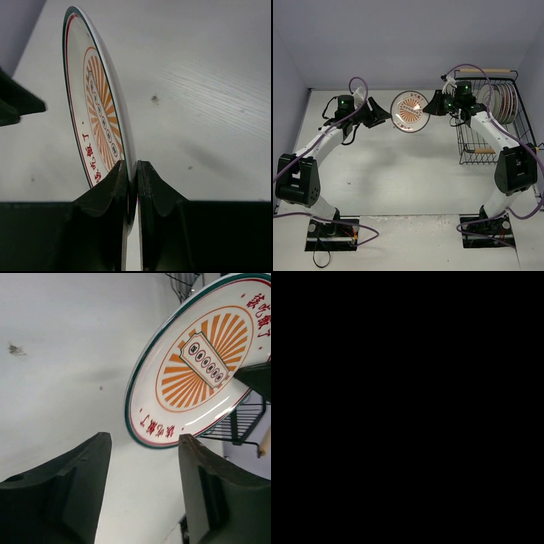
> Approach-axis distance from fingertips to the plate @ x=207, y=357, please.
8.7 cm
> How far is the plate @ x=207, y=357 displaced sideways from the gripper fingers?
5.7 cm right
